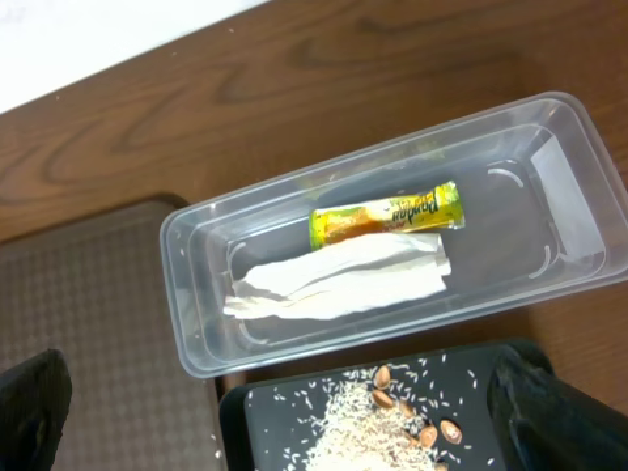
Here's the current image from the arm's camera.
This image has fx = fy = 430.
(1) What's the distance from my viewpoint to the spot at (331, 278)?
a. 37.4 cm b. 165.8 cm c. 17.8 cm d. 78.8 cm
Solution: a
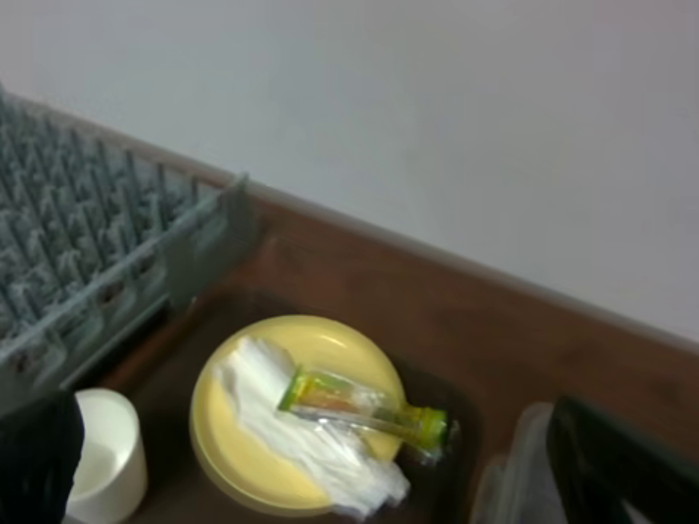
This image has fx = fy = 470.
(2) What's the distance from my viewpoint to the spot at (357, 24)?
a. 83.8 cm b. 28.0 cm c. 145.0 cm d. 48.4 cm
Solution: d
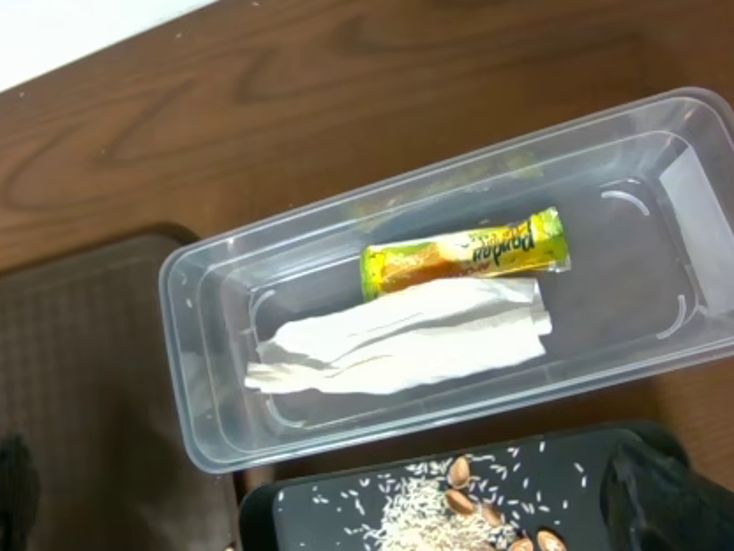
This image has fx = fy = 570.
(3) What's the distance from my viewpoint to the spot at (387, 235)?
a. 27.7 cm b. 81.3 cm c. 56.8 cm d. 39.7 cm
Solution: d
